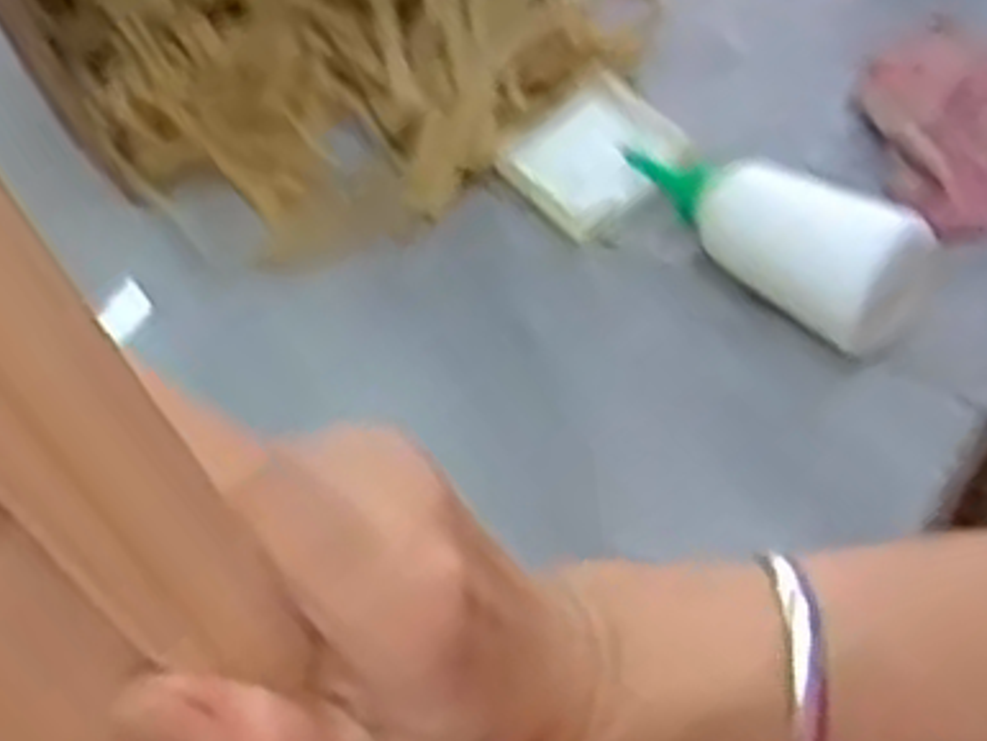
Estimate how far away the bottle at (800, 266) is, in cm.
69.9
